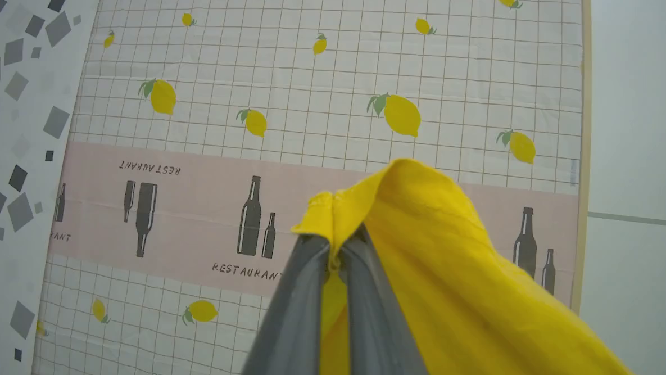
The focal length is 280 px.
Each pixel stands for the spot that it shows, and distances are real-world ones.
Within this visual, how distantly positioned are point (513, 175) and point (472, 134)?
0.123 metres

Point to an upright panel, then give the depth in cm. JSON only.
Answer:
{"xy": [301, 73], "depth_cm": 66.1}

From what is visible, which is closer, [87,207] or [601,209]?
[87,207]

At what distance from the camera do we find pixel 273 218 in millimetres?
628

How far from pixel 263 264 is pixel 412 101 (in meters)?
0.505

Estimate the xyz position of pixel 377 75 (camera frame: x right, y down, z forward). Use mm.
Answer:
(106, -265, 647)

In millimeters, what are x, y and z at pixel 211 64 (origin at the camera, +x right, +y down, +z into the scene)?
(-310, -316, 683)

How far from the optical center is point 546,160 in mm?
604

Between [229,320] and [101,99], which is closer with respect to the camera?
[229,320]

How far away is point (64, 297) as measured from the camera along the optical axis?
2.179ft

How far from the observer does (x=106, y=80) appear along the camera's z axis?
708 mm

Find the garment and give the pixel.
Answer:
[442,270]

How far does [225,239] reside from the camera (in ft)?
2.074

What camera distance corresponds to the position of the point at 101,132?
2.272 feet

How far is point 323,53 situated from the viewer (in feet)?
2.173

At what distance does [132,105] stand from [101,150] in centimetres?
14.6

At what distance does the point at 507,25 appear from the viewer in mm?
642

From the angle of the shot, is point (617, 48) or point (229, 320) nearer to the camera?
point (229, 320)

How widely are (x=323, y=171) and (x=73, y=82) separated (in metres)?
0.763
